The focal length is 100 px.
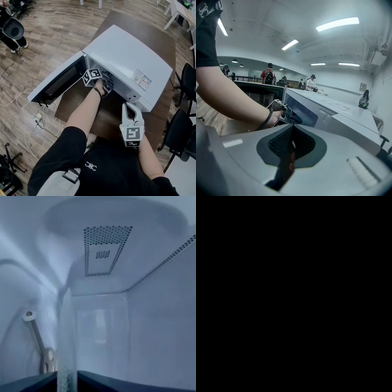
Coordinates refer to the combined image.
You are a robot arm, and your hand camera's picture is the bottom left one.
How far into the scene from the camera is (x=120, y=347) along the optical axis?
28.5 centimetres

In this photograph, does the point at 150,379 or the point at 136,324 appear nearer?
the point at 150,379

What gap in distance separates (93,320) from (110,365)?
146 mm

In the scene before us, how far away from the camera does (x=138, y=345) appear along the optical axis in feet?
0.837

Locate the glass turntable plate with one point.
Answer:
(66, 347)

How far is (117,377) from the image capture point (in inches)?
10.48

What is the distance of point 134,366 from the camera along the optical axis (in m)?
0.249

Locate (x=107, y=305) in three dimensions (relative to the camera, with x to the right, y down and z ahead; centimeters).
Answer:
(2.8, 3.2, 30.4)

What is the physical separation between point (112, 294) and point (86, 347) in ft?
0.558

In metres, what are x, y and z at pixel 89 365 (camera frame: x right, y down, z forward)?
(-0.015, 0.205, 0.262)

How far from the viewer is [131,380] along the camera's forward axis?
0.244 metres

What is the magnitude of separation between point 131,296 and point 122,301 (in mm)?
30

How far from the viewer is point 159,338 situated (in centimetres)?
19.9

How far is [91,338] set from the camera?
28.0 centimetres

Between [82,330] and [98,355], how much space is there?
0.289ft

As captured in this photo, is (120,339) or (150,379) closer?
(150,379)

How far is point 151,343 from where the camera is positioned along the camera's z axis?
0.708 feet
